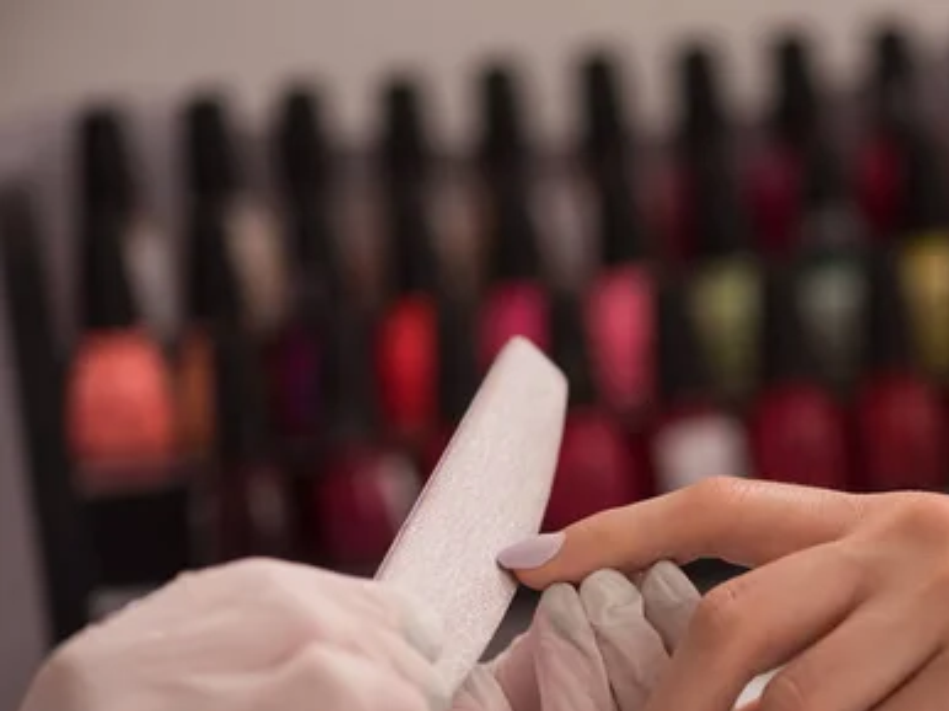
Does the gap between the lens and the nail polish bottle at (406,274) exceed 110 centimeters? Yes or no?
no
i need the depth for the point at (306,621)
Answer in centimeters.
29.3 centimeters, roughly.
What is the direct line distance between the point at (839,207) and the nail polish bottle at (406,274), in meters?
I'd say 0.114 meters.
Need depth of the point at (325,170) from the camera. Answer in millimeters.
That's 592 millimeters.
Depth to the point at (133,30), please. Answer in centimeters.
64.8 centimeters or so.
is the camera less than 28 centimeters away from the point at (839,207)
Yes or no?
no
